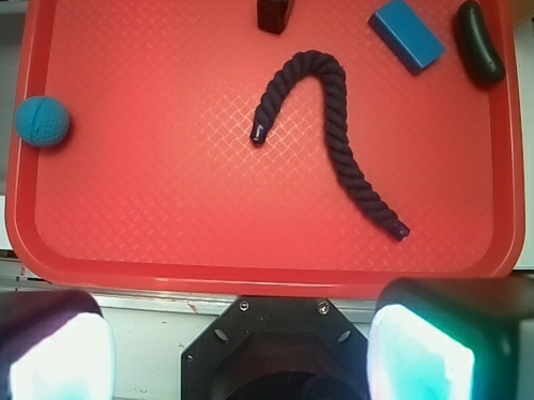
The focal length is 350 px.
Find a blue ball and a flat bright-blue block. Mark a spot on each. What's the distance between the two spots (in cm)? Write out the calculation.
Blue ball: at (42, 122), depth ≈ 26.9 cm
Flat bright-blue block: at (407, 33), depth ≈ 28.1 cm
Offset across the image ≈ 30.1 cm
Depth offset = 28.1 - 26.9 = 1.2 cm
Straight-line distance = √(offset across the image² + depth offset²) = √(30.1² + 1.2²) = 30.1 cm
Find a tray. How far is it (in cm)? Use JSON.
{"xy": [173, 233], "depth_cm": 28.6}
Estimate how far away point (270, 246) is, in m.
0.283
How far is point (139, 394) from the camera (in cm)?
27.7
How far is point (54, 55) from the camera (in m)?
0.301
